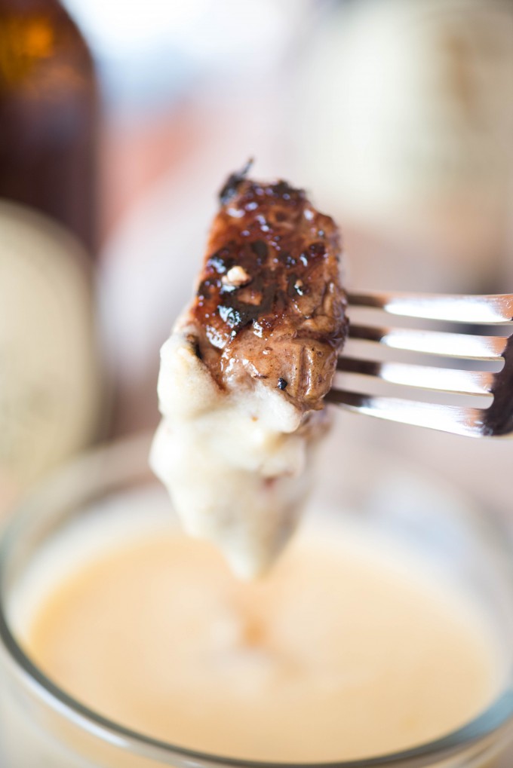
**Going by depth from the camera, is the spot at pixel (308, 629) the nearer one relative to the spot at pixel (250, 207)?**
no

**Going by depth from the camera, is the piece of grilled steak the nearer one relative to the spot at pixel (130, 658)?**
yes

**Going by depth from the camera, is the fork tine at (413, 412) the nearer one relative to the spot at pixel (49, 656)?**
yes

**Between the spot at pixel (308, 629) and the piece of grilled steak at (250, 371), how far is it? Roughly is fine. Say it as you would aloud.**
ten centimetres

